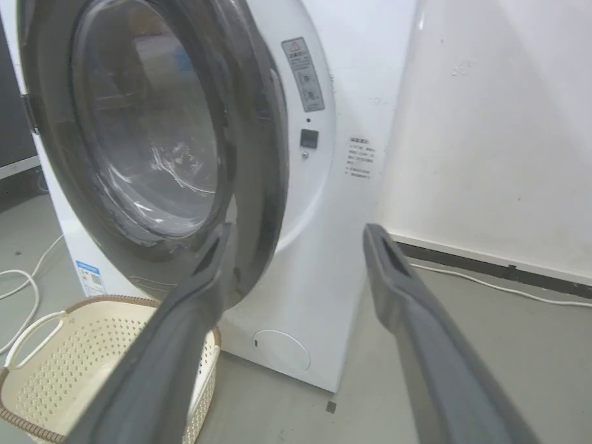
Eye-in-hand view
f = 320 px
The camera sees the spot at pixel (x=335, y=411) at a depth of 0.593m.
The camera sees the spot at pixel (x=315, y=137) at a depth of 0.389m.
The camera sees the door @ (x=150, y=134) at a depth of 0.488m.
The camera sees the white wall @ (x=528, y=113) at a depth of 0.733m.
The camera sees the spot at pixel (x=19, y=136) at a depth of 1.066m.
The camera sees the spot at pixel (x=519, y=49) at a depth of 0.685m.
